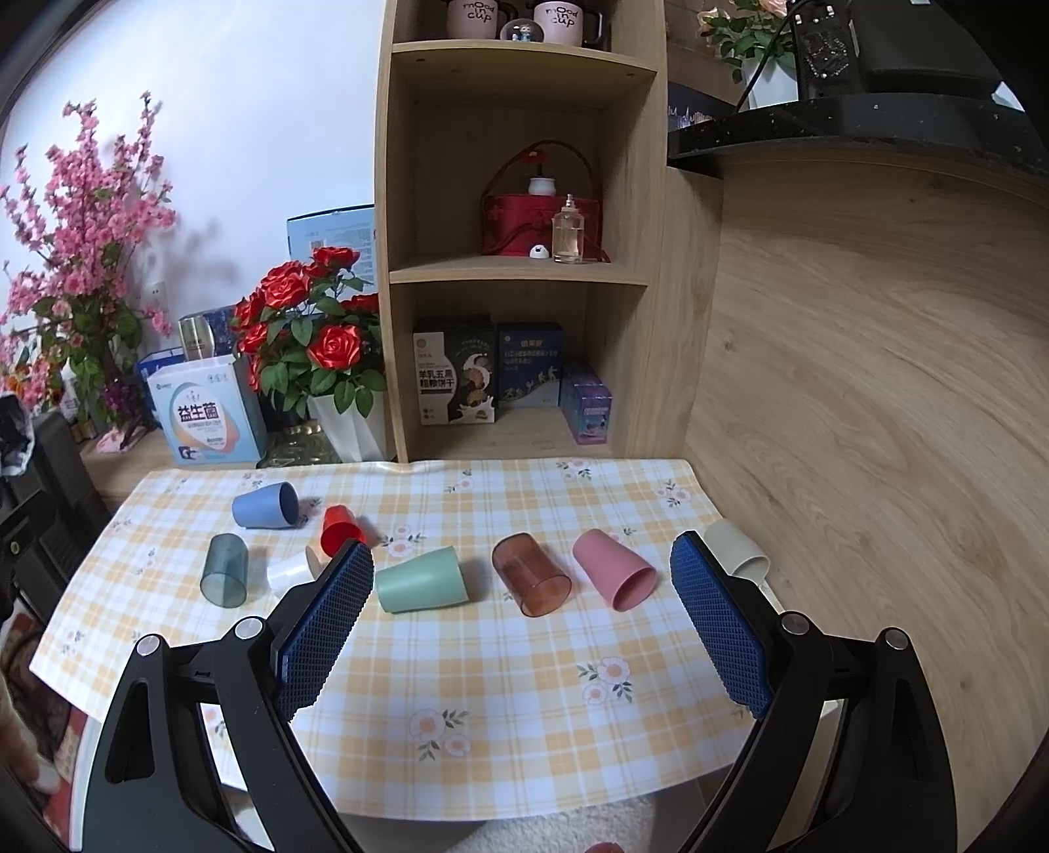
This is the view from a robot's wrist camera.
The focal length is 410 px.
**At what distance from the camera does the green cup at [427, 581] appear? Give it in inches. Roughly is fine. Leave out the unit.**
18

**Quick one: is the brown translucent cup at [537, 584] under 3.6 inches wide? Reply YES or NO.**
YES.

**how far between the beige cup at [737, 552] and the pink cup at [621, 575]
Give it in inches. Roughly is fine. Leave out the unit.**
7

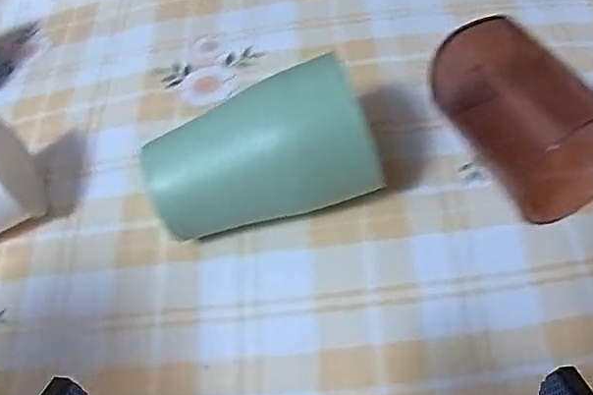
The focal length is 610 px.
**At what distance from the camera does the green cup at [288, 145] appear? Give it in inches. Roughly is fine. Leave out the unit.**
11

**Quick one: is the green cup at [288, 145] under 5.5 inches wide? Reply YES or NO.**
YES.

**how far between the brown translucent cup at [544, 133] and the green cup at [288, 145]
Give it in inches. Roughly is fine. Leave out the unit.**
5

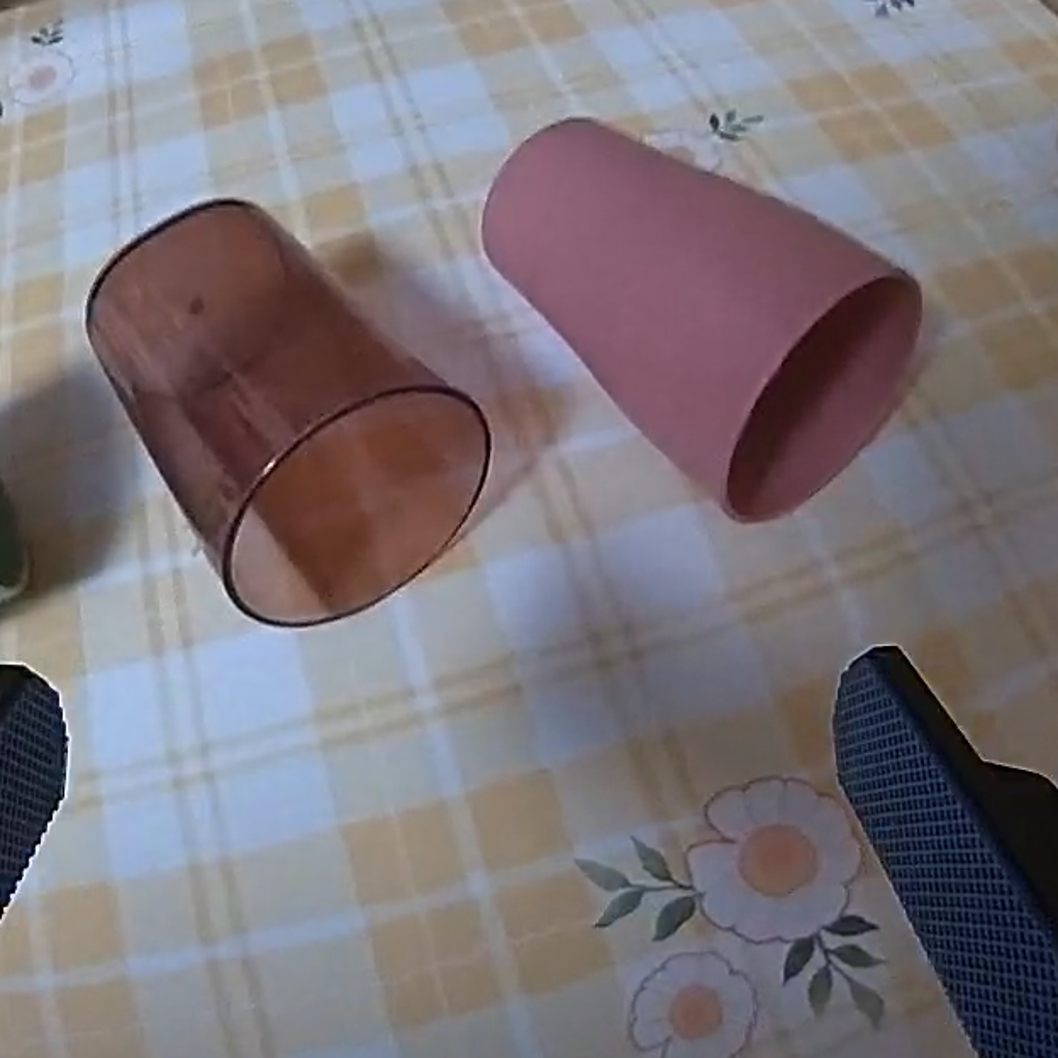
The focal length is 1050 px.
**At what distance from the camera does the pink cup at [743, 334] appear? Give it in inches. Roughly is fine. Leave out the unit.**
9

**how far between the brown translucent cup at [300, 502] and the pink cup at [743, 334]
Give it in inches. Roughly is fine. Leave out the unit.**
4

